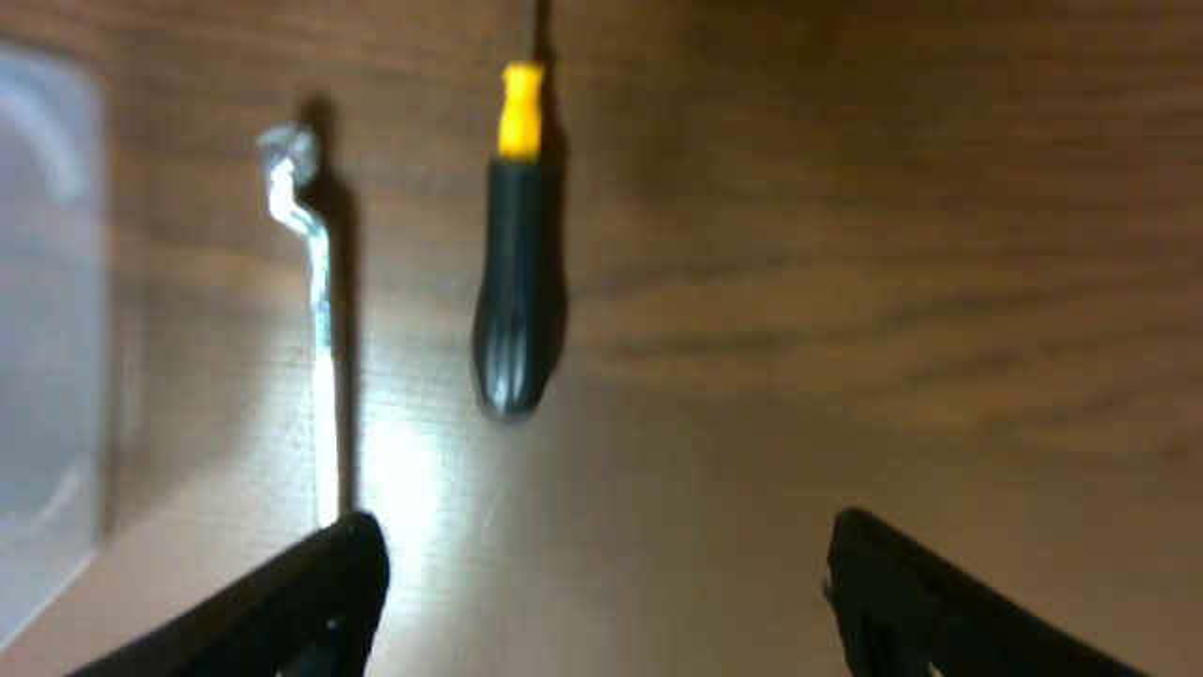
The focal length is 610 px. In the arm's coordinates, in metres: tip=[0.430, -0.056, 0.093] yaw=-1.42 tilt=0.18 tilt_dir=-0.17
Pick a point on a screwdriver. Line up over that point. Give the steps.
Screwdriver: pixel (512, 331)
Going straight down, the gripper lands at: (578, 363)
Gap right in the image ≈ -0.019 m
Gap up in the image ≈ 0.015 m
Image right, in the arm's axes = (cos(yaw), sin(yaw)) = (cos(-1.42), sin(-1.42)) = (0.150, -0.989)
Image up, in the arm's axes = (-sin(yaw), cos(yaw)) = (0.989, 0.150)
Move = gap right * image right + gap up * image up = -0.019 * (0.150, -0.989) + 0.015 * (0.989, 0.150) = (0.012, 0.021) m
Target = tip + move = (0.430, -0.056) + (0.012, 0.021) = (0.442, -0.035) m
Distance to move = sqrt(0.012^2 + 0.021^2) = 0.024 m
Already lined up (within 0.02 m)? 0.024 >= 0.02, so no
